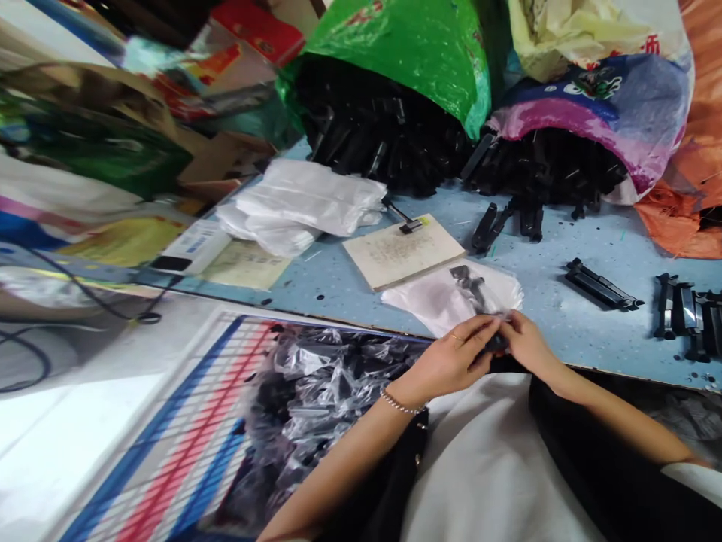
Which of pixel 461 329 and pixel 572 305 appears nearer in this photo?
pixel 461 329

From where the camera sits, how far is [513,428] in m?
0.270

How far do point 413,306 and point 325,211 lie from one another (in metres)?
0.290

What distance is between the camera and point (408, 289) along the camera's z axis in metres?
0.471

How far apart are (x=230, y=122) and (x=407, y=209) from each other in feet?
4.037

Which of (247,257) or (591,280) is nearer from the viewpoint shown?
(591,280)

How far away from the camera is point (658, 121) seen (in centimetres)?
23.6

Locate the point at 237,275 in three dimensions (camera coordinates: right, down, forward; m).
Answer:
(-0.211, 0.011, 0.668)

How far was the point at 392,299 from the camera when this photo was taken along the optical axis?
47.5cm

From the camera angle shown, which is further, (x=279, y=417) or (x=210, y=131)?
(x=210, y=131)

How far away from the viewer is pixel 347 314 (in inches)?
20.70

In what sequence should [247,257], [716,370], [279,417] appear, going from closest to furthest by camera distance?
[716,370], [247,257], [279,417]

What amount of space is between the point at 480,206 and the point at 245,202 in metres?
0.437

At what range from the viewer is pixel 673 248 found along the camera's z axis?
0.252 m

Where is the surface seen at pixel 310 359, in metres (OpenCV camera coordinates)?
(-0.123, 0.327, 0.844)

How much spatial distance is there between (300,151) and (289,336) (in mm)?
725

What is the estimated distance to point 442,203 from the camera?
1.810 feet

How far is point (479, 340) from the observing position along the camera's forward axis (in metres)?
0.276

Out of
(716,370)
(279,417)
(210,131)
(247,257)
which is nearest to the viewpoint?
(716,370)

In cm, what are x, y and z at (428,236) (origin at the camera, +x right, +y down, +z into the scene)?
(11.8, -9.3, 49.6)

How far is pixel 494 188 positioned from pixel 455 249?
0.222 metres

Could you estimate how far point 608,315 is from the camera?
0.962 ft

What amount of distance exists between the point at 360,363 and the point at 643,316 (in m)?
0.761
